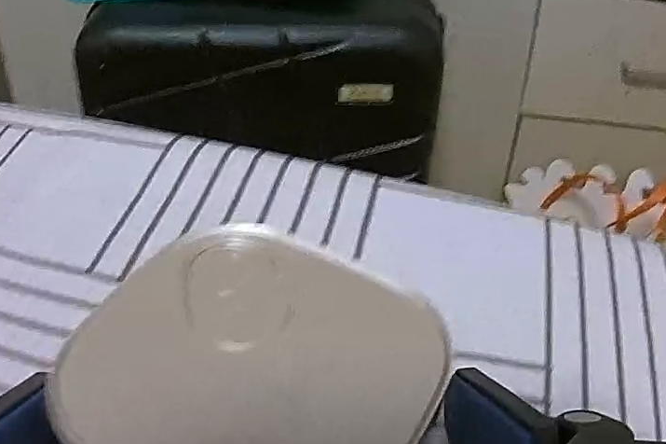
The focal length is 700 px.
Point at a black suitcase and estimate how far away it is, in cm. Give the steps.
Location: (322, 75)
Edge pixels: (92, 8), (441, 79)
Span in pixels = √((441 - 92)² + (79 - 8)²) = 356 px
Actual span ≈ 34.3 cm
Distance from the camera = focal length · actual span / span in pixels = 700 · 34.3 / 356 = 67.4 cm
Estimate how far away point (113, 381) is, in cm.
13.3
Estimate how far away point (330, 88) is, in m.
0.63
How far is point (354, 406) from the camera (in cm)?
12.9
